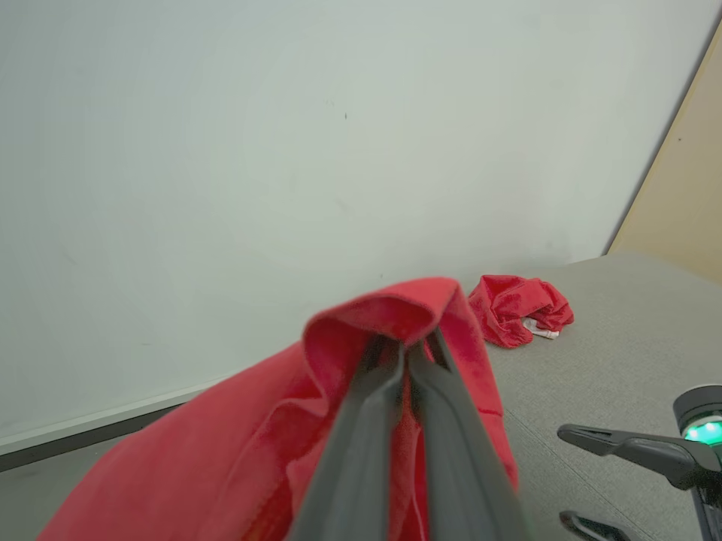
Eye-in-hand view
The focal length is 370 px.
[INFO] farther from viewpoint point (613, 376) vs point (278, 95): Point (278, 95)
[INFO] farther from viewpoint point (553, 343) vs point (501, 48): Point (501, 48)
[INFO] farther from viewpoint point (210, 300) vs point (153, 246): Point (210, 300)
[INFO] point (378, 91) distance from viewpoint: 26.6 inches
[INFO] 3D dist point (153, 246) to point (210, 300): 5.5 inches
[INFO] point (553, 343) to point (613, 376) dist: 3.8 inches
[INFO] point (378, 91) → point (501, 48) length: 12.5 inches
